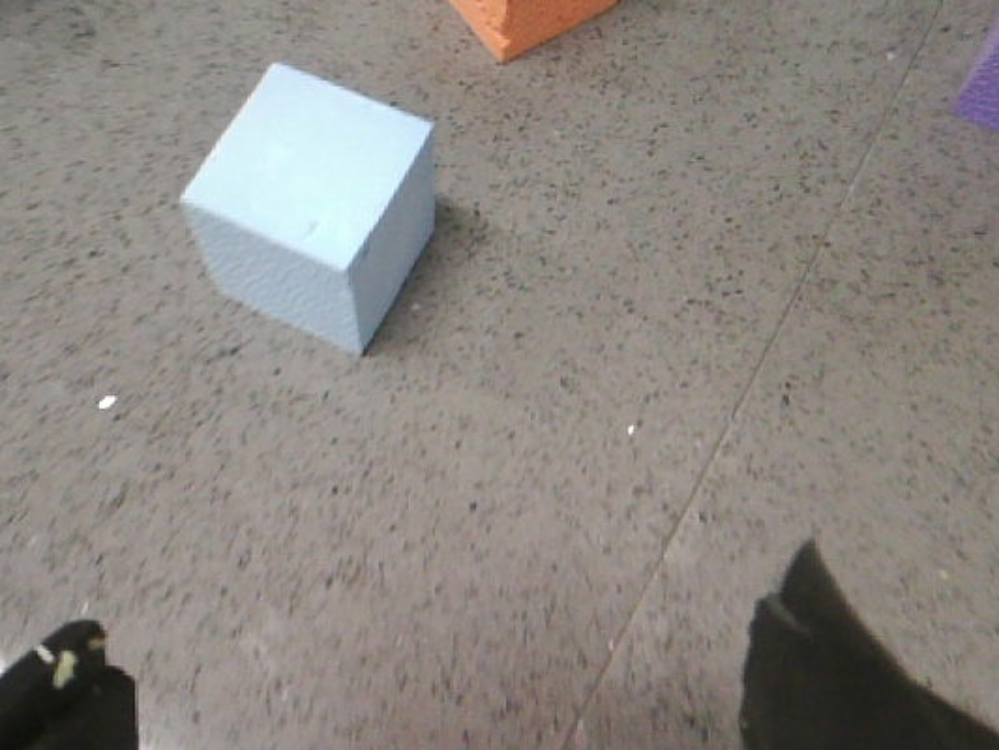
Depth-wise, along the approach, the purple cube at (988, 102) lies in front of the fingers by 28.5 cm.
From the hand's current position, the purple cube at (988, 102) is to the right.
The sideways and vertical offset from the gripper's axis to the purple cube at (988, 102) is 21.7 cm to the right and 6.3 cm up.
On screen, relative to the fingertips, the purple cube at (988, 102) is higher.
